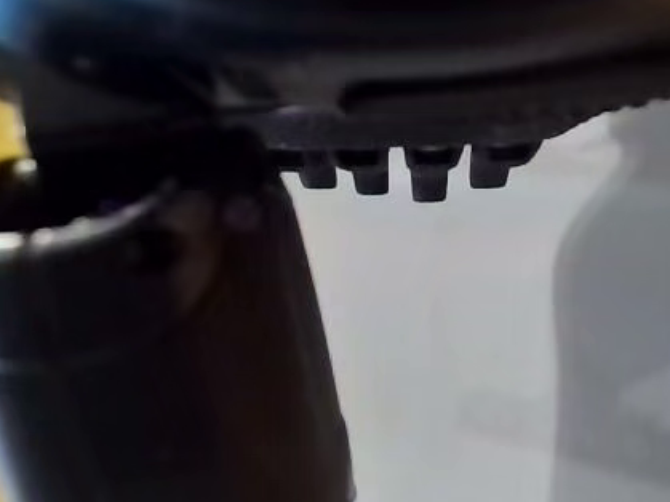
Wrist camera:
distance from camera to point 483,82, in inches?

Around 2.5 in.

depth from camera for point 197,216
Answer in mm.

It's about 58 mm away.

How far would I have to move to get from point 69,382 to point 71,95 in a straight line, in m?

The distance is about 0.037 m.

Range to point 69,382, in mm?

Estimated at 50 mm.

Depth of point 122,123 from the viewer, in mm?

Roughly 64 mm from the viewpoint.

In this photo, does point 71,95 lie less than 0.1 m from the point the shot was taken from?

Yes.

